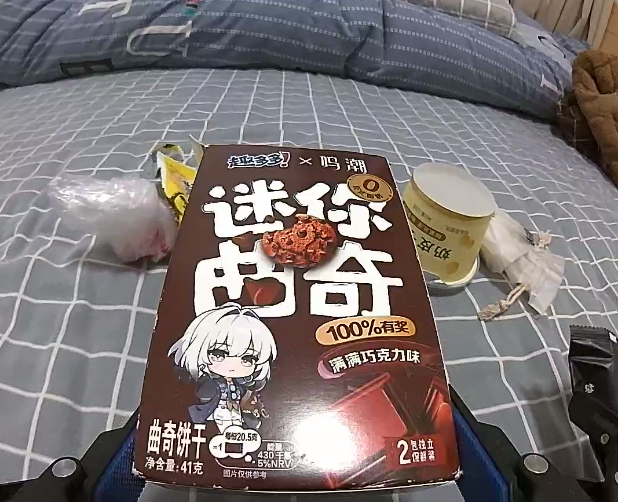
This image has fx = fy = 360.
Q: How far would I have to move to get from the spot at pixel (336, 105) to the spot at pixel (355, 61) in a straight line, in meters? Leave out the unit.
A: 0.209
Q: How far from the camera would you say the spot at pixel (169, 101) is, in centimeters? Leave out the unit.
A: 51.9
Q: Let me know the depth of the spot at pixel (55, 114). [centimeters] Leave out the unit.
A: 48.4
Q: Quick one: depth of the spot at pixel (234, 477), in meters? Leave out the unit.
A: 0.072
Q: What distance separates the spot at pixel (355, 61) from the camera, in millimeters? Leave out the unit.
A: 687
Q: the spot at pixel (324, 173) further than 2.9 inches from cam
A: Yes.
